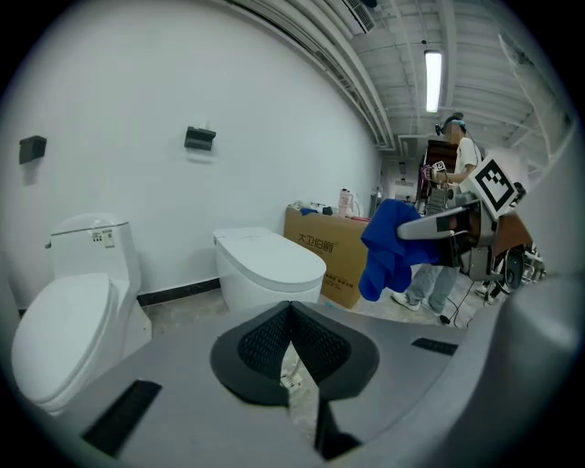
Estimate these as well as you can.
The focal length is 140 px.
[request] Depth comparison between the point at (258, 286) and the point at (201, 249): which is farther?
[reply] the point at (201, 249)
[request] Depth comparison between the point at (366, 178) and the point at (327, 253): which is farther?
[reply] the point at (366, 178)
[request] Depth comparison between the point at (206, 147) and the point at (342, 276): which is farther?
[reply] the point at (342, 276)
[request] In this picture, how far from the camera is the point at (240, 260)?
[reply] 51 cm
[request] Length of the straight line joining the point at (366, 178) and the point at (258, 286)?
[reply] 333 cm
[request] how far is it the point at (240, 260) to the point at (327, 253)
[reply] 72 cm
